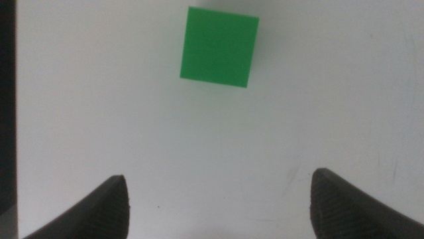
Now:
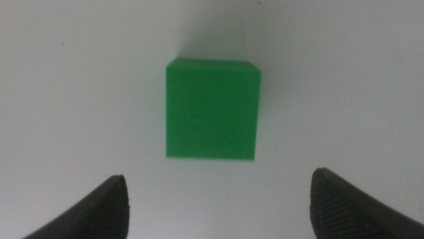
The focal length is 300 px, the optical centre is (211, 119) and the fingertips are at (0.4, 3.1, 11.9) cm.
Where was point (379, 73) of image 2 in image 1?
[352, 44]
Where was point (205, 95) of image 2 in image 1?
[214, 32]
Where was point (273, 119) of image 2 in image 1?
[266, 73]
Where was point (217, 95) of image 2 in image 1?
[224, 33]
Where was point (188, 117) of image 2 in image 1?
[200, 48]
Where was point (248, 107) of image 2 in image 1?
[245, 44]
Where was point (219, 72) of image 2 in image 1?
[227, 13]
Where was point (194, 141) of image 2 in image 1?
[202, 68]
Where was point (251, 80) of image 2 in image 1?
[249, 22]
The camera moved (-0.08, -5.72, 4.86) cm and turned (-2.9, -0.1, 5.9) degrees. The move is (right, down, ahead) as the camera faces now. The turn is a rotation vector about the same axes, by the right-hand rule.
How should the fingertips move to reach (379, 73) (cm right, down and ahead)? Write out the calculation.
In image 1: (352, 44)
Lens distortion: small
Without the rotation = (352, 44) rotated by (2.9, 0.1, -5.9) degrees = (345, 13)
Parallax in y = 13 - 73 = -60 px
Pixels from centre = 13 - 119 = -106 px
Depth = (focal length × move down - pixels from centre × move ahead) / parallax = (300 × (-5.72) - (-106) × 4.86) / (-60) = (-1716 - (-515.16)) / (-60) = -1200.84 / (-60) = 20.0 cm
Right of the camera = (x - centre x) × depth / focal length = (379 - 211) × 20.0 / 300 = 11.2 cm
Down from the camera = (y - centre y) × depth / focal length = (73 - 119) × 20.0 / 300 = -3.1 cm
Offset = (right, down, depth) - fingertips = (11.2, -3.1, 20.0) - (0.4, 3.1, 11.9) = (10.8, -6.2, 8.1) cm
Between the fingers? no
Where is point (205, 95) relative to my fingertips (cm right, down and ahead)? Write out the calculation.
In image 1: (214, 32)
Lens distortion: small
Without the rotation = (214, 32) rotated by (2.9, 0.1, -5.9) degrees = (205, 15)
Parallax in y = 15 - 95 = -80 px
Pixels from centre = 15 - 119 = -104 px
Depth = (focal length × move down - pixels from centre × move ahead) / parallax = (300 × (-5.72) - (-104) × 4.86) / (-80) = (-1716 - (-505.44)) / (-80) = -1210.56 / (-80) = 15.1 cm
Right of the camera = (x - centre x) × depth / focal length = (205 - 211) × 15.1 / 300 = -0.3 cm
Down from the camera = (y - centre y) × depth / focal length = (95 - 119) × 15.1 / 300 = -1.2 cm
Offset = (right, down, depth) - fingertips = (-0.3, -1.2, 15.1) - (0.4, 3.1, 11.9) = (-0.7, -4.3, 3.2) cm
Between the fingers? no
